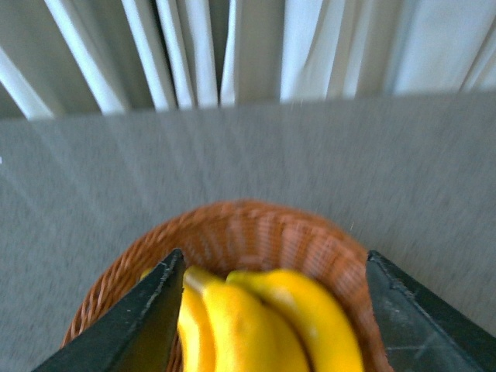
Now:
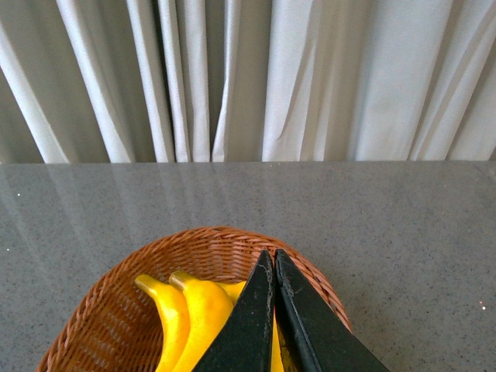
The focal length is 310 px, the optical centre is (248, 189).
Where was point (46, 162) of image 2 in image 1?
[27, 116]
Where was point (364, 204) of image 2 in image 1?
[411, 152]
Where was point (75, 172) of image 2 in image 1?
[63, 128]
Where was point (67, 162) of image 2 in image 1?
[51, 115]
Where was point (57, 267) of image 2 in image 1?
[53, 251]
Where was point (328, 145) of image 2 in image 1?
[362, 76]
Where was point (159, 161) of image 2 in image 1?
[158, 108]
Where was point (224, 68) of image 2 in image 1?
out of view
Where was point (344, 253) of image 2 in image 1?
[391, 217]
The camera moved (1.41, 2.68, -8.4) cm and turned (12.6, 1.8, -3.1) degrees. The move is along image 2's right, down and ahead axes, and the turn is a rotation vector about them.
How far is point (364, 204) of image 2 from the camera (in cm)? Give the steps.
Same point in image 1: (411, 152)
Lens distortion: small
Corrected for the turn = (411, 152) rotated by (-12.6, -1.8, 3.1) degrees = (399, 229)
Shift in x = 399 - 364 = 35 px
Pixels from centre = 399 - 248 = 151 px
Depth = (focal length · move right - pixels from centre · move ahead) / shift = (310 · 1.41 - 151 · (-8.4)) / 35 = (437.1 - (-1268.4)) / 35 = 1705.5 / 35 = 48.7 cm
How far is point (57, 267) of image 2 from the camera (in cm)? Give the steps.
Same point in image 1: (53, 251)
Lens distortion: small
Corrected for the turn = (53, 251) rotated by (-12.6, -1.8, 3.1) degrees = (20, 316)
Shift in y = 316 - 267 = 49 px
Pixels from centre = 316 - 189 = 127 px
Depth = (focal length · move down - pixels from centre · move ahead) / shift = (310 · 2.68 - 127 · (-8.4)) / 49 = (830.8 - (-1066.8)) / 49 = 1897.6 / 49 = 38.7 cm
